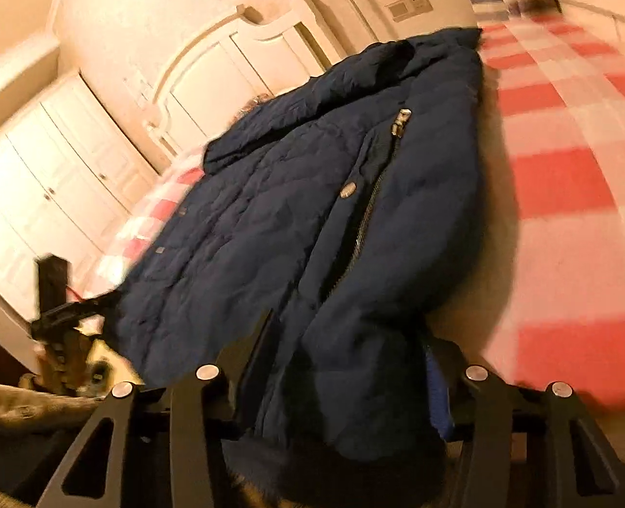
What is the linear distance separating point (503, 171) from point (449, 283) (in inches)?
3.40

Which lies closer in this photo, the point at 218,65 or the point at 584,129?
the point at 584,129

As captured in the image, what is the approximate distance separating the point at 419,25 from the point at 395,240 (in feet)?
4.043

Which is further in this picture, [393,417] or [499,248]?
[499,248]

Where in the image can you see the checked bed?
[605, 194]

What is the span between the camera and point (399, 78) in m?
0.267

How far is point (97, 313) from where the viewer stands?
1.066 ft

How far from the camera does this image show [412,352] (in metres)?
0.100

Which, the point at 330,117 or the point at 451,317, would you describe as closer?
the point at 451,317

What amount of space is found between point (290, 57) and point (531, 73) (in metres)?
1.246

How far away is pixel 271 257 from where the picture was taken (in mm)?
191

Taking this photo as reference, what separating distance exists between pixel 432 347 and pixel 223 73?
1.666m

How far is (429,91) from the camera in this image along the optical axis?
0.668ft

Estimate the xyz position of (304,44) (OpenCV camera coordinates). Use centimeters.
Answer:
(-5.7, -91.0, 108.4)

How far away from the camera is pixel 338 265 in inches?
6.04

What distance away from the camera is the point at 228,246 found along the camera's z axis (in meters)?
0.235

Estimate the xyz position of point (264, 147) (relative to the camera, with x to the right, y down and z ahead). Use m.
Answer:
(-0.068, -0.144, 0.390)

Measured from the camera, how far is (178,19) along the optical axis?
1158mm
